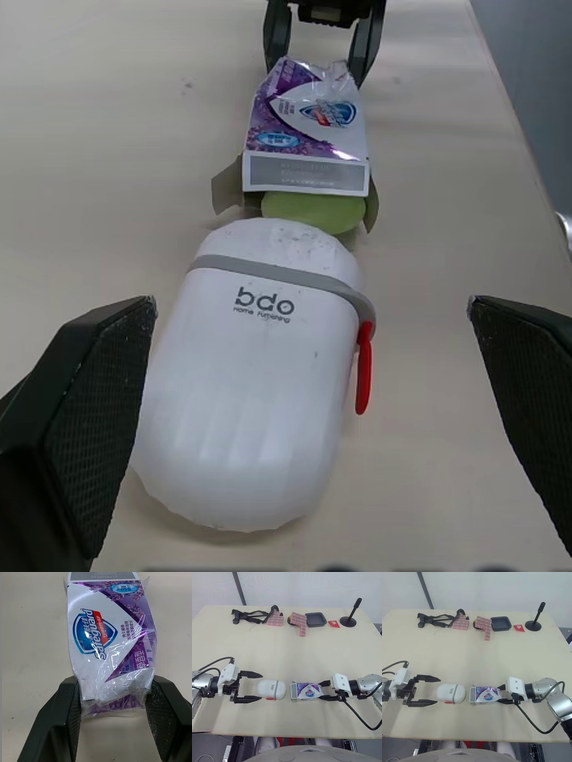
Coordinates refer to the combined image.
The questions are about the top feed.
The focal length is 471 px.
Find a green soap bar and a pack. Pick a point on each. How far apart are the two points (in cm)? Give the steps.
Green soap bar: at (310, 213), depth ≈ 21.0 cm
Pack: at (306, 131), depth ≈ 22.5 cm
Difference in the image plane ≈ 4.1 cm
Depth difference = 22.5 − 21.0 = 1.5 cm
Total distance = √(difference in the image plane² + depth difference²) = √(4.1² + 1.5²) = 4.4 cm
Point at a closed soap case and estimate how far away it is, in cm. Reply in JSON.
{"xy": [260, 394], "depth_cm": 13.2}
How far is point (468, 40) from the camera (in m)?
0.377
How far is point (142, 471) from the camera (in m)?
0.128
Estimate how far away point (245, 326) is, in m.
0.146
